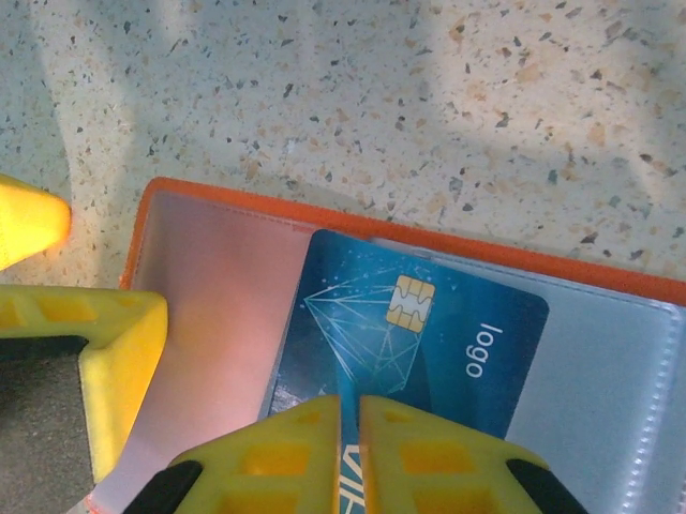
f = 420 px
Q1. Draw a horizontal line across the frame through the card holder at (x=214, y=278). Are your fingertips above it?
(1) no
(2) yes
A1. 1

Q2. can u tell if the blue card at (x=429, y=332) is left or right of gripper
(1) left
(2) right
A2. 2

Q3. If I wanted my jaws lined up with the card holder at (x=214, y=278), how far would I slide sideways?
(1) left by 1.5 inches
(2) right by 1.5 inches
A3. 1

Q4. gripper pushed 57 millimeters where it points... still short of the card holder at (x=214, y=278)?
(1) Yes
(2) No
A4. 2

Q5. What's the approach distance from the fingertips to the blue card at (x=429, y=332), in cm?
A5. 0.5 centimeters

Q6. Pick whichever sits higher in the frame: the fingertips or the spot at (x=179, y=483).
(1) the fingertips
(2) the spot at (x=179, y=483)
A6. 1

